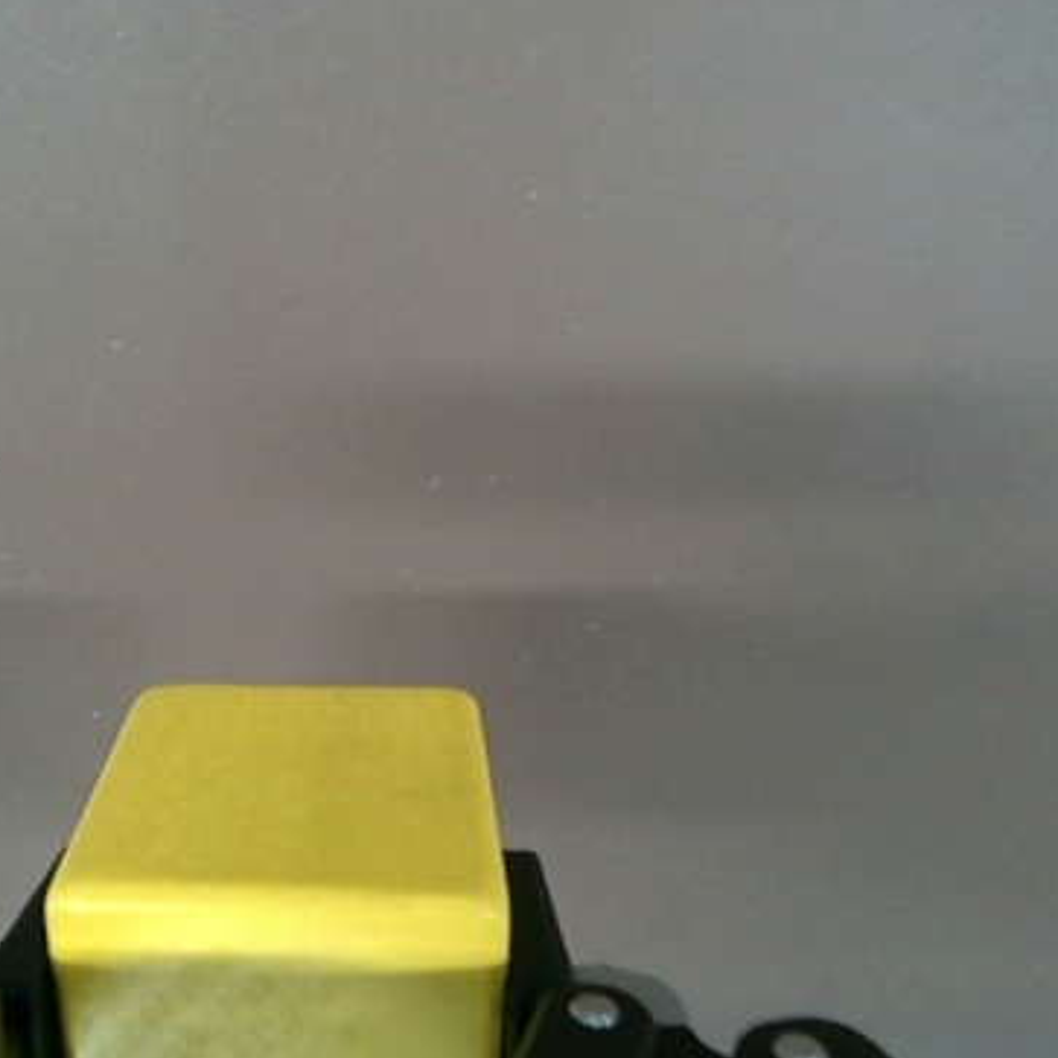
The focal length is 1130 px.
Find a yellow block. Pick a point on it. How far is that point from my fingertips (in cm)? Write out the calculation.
Where the fingertips would meet: pixel (305, 913), depth ≈ 16.4 cm
Yellow block: pixel (278, 899), depth ≈ 11.8 cm
Forward = object depth - fingertip depth = 11.8 - 16.4 = -4.6 cm
Right of the fingertips ≈ 0.0 cm
Down from the fingertips ≈ -1.8 cm
Straight-line distance = sqrt(forward^2 + right^2 + down^2) = sqrt((-4.6)^2 + 0.0^2 + (-1.8)^2) = 4.9 cm
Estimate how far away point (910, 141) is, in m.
0.260
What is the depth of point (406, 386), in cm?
26.7
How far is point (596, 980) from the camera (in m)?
0.122
